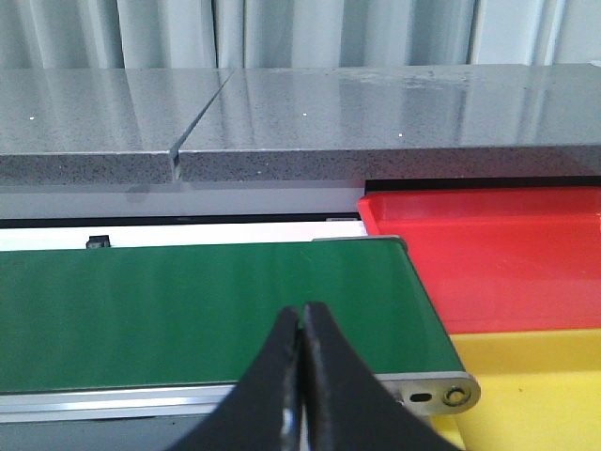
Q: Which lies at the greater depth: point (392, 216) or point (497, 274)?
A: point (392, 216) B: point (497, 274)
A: A
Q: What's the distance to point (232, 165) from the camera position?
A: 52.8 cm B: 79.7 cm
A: A
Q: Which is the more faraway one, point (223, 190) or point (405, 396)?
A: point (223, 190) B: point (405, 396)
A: A
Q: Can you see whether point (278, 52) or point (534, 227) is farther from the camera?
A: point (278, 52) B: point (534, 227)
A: A
